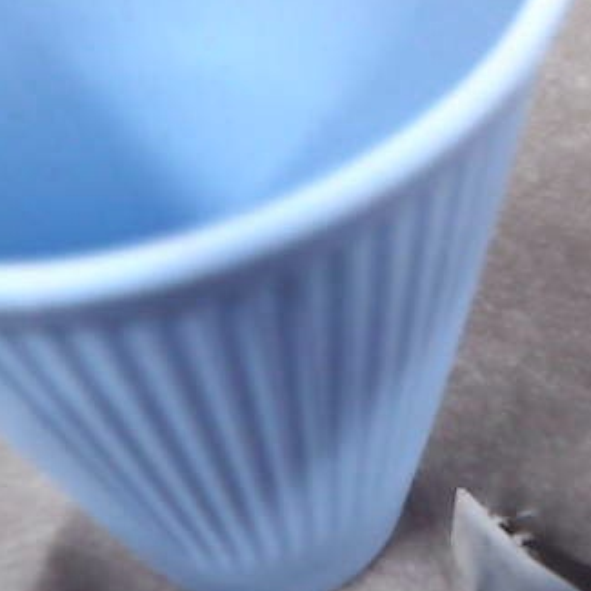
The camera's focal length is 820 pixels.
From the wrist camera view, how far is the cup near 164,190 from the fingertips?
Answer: ~57 millimetres
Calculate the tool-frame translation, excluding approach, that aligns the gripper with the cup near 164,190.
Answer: left 3 millimetres and up 50 millimetres
